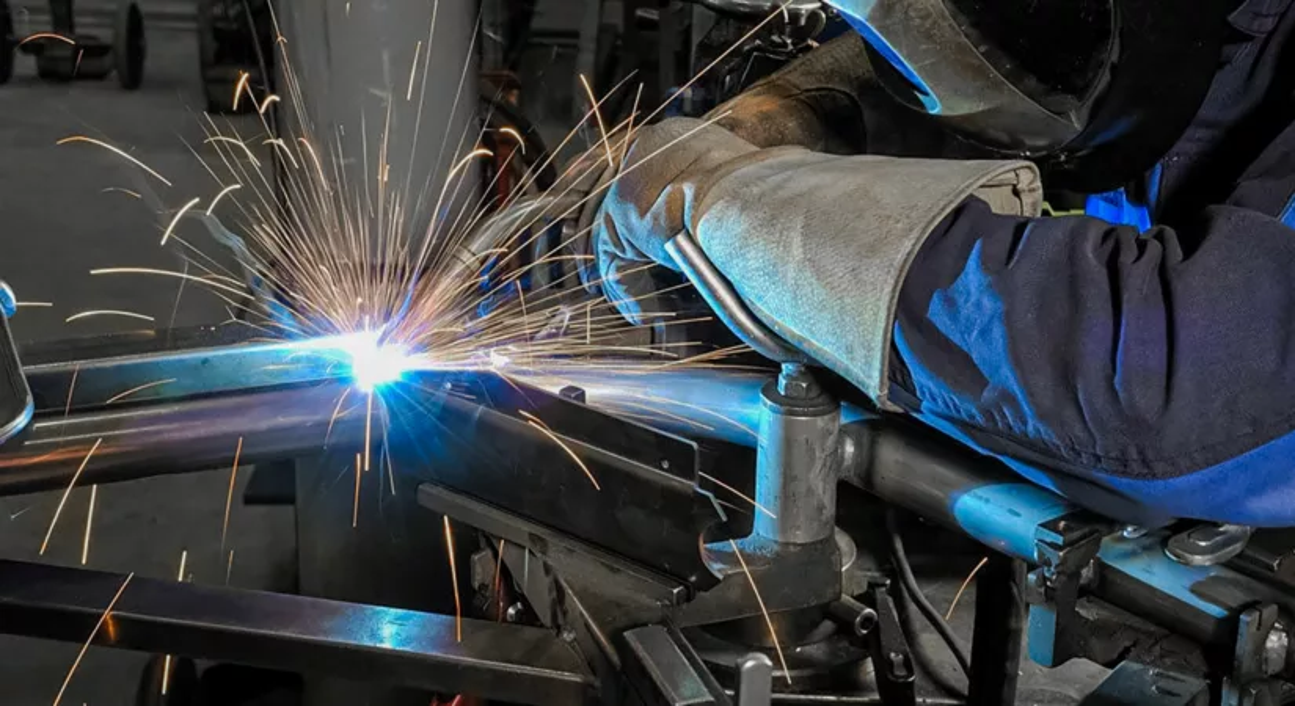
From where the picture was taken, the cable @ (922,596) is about 147.5 centimeters away.
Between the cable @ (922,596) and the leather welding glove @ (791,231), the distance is 50.6 centimeters.
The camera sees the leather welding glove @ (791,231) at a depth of 107.5 centimeters.
